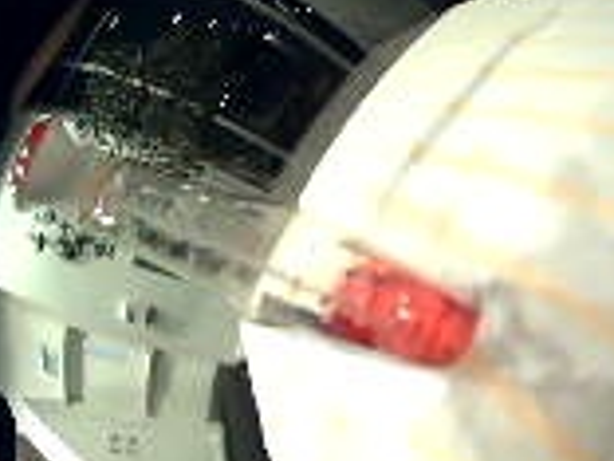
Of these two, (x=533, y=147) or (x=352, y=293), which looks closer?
(x=352, y=293)

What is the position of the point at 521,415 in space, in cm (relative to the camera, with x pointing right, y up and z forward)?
(10.9, -9.7, 12.3)

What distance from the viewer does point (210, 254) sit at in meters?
0.143

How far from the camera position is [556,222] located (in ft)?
0.529

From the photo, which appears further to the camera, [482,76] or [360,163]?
[360,163]

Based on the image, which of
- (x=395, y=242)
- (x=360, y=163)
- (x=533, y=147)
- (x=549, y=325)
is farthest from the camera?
(x=360, y=163)

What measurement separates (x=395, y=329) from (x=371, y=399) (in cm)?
11.0

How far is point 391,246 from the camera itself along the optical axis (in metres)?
0.313

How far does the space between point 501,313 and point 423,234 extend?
0.396 ft

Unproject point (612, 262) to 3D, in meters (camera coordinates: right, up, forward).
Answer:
(0.157, -0.006, 0.117)

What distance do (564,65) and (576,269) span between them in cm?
23.6

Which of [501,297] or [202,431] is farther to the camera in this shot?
[202,431]

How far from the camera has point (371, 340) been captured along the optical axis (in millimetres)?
163

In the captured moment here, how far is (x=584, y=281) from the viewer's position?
0.127 meters

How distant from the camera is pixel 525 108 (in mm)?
245

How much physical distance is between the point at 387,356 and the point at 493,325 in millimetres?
71

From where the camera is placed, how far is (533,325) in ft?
0.472

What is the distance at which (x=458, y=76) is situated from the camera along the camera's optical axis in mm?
393

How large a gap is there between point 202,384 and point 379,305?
1355mm

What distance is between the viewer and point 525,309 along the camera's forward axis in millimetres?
154

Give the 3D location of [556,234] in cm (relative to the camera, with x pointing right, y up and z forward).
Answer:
(14.9, 0.6, 15.7)

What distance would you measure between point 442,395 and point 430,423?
0.070 feet

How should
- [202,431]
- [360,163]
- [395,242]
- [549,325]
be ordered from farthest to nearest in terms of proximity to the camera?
1. [202,431]
2. [360,163]
3. [395,242]
4. [549,325]
